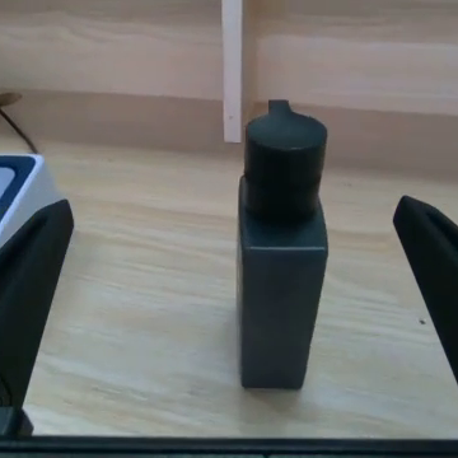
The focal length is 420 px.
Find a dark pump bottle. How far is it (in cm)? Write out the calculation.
Pixel: (281, 224)
Edge pixels: (238, 244), (328, 245)
Span in pixels = √((328 − 238)² + (245 − 244)²) = 90 px
Real span ≈ 3.4 cm
Depth = focal length × real span ÷ span in pixels = 420 × 3.4 ÷ 90 = 15.9 cm
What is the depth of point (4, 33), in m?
0.53
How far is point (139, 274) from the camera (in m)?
0.29
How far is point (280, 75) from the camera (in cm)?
45.1
